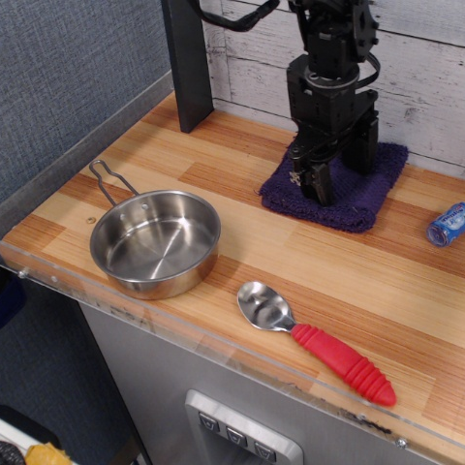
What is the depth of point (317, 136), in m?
0.45
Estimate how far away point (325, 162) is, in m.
0.46
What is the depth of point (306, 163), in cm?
45.0
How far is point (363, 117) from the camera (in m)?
0.48
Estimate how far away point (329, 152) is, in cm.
46.7
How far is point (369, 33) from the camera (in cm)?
41.4
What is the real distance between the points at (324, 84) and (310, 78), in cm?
1.3
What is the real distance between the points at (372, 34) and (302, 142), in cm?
9.2
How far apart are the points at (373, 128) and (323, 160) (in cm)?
5.8
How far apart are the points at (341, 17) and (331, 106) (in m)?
0.06
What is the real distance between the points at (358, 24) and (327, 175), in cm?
11.9
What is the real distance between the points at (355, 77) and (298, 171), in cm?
8.1
